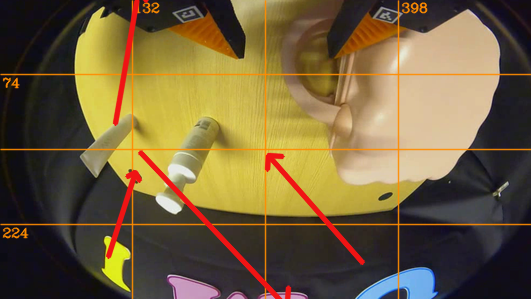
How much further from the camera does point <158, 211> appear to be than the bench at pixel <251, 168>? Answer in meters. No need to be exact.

approx. 0.09 m

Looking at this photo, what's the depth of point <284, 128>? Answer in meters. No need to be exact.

approx. 0.30 m

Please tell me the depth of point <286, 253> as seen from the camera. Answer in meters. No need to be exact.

approx. 0.40 m

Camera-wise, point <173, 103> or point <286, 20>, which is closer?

point <286, 20>

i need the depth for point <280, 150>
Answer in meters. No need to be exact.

approx. 0.33 m

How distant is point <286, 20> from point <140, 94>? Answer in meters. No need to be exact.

approx. 0.31 m

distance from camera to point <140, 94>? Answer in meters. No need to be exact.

approx. 0.27 m

